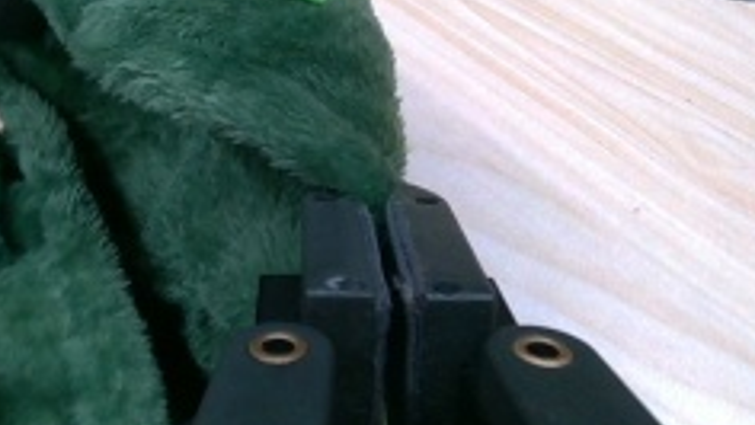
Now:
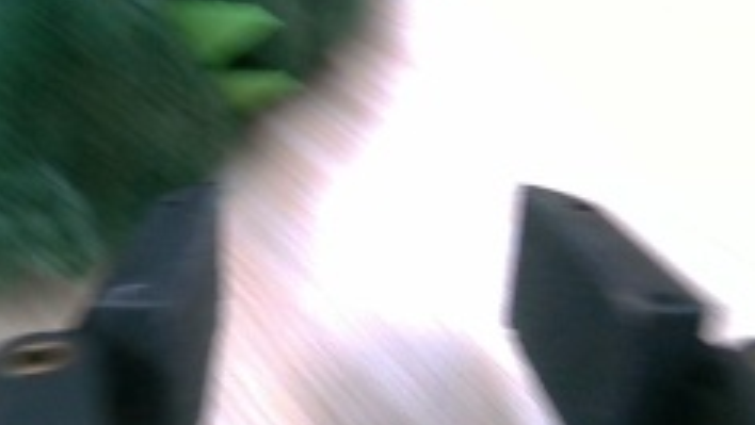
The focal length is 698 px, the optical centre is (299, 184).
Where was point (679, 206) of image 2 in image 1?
out of view
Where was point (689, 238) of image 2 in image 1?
out of view
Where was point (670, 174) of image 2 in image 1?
out of view
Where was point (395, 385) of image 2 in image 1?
out of view
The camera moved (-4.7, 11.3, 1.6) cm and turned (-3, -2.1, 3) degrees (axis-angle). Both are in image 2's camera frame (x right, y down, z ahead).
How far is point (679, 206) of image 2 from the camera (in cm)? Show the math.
In image 1: out of view, so can't triangulate
Depth ~ 13.4 cm
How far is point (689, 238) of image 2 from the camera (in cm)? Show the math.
In image 1: out of view, so can't triangulate
Depth ~ 13.1 cm
